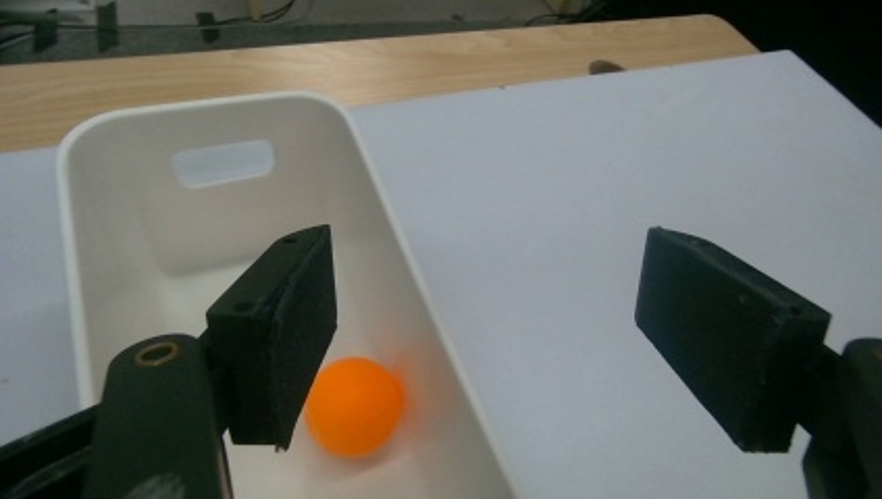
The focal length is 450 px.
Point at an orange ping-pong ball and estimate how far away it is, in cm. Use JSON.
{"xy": [356, 396], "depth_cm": 19.2}
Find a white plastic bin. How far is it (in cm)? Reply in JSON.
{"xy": [202, 161], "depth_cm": 27.2}
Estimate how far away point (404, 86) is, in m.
0.38
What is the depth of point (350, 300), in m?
0.24
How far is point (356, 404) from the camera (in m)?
0.19
